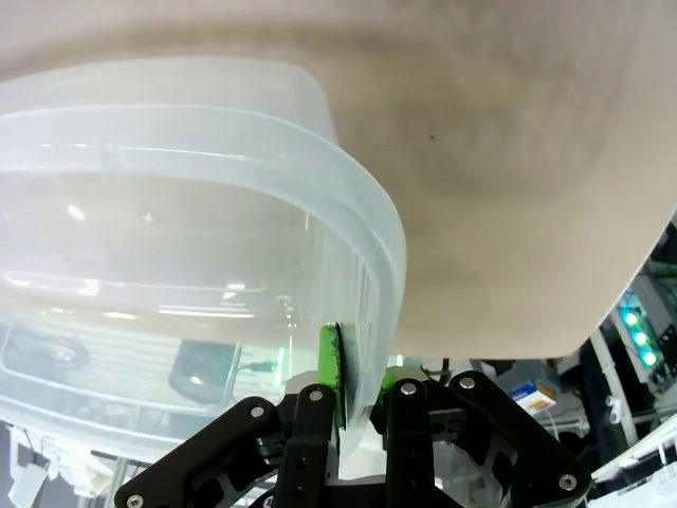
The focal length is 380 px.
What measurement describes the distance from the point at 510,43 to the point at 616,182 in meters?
0.11

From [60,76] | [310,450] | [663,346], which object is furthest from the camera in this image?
[663,346]

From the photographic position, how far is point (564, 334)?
0.27m

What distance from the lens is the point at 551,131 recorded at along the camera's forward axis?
0.16 metres

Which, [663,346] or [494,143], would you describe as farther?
[663,346]

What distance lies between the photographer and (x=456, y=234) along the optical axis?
0.21 metres

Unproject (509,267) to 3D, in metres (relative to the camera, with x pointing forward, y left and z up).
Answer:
(0.223, -0.106, -0.003)

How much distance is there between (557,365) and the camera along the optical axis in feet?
4.93

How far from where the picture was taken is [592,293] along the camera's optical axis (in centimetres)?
24.0

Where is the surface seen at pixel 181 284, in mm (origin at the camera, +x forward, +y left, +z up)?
(222, 97, -13)

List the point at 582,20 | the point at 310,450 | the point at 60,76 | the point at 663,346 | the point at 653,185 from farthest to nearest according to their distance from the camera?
the point at 663,346, the point at 653,185, the point at 60,76, the point at 582,20, the point at 310,450

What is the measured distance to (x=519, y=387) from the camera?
1.23 meters

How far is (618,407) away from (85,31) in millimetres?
1569

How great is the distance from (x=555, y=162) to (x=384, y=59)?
10.3cm

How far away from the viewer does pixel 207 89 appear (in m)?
0.15

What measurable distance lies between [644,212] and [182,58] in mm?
274

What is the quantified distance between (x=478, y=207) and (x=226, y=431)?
16.3 centimetres

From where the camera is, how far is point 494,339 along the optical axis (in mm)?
274

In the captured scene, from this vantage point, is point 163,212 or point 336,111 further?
point 163,212

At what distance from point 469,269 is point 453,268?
0.01 m

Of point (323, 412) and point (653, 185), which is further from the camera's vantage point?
point (653, 185)

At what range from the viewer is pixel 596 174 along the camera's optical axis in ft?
0.57

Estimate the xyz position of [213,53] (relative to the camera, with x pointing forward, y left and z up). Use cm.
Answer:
(14.1, 5.4, 8.9)
